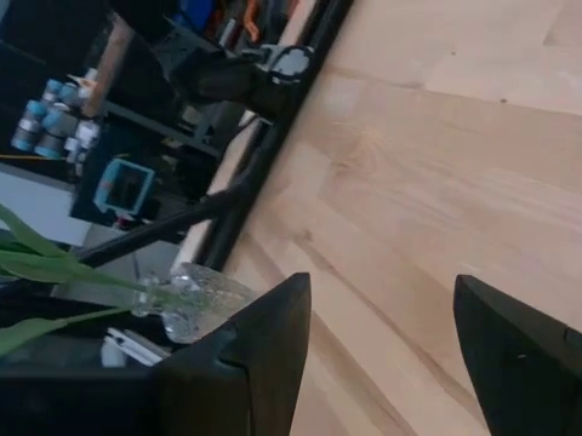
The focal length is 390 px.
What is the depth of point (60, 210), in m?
4.576
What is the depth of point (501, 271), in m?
0.257
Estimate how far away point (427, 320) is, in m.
0.287
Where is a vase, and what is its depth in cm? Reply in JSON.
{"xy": [197, 297], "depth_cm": 40.4}
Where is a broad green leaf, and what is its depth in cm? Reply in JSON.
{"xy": [27, 236], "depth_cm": 29.3}
